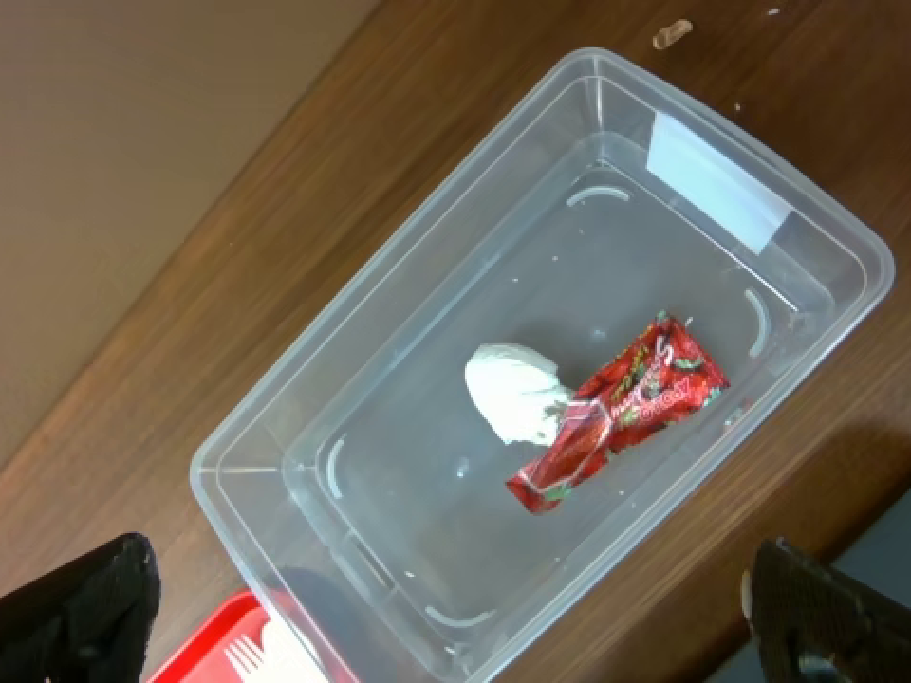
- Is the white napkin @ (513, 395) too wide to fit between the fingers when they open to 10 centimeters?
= no
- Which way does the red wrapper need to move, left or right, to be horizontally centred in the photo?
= left
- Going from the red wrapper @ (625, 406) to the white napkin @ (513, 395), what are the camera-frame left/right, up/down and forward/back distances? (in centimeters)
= 6.6 to the left; 0.7 up; 0.6 back
